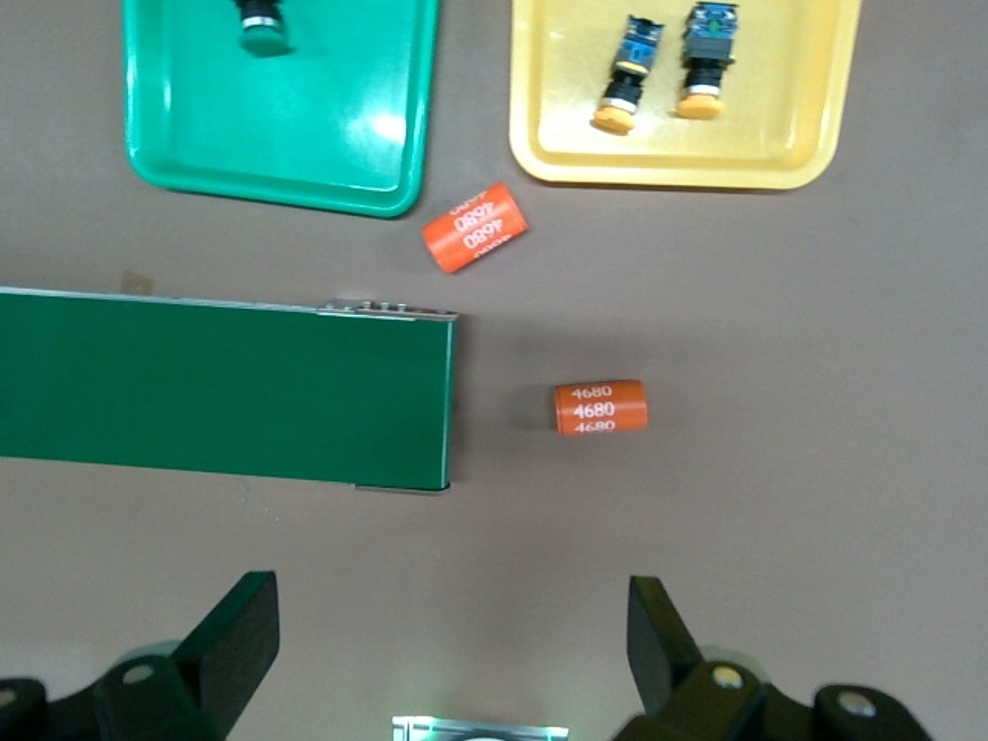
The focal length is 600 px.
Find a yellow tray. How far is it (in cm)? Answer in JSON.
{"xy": [774, 139], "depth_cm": 50.4}
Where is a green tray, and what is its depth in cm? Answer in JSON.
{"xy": [317, 127], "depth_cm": 51.6}
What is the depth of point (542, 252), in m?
0.537
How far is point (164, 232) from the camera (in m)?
0.543
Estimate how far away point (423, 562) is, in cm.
61.8
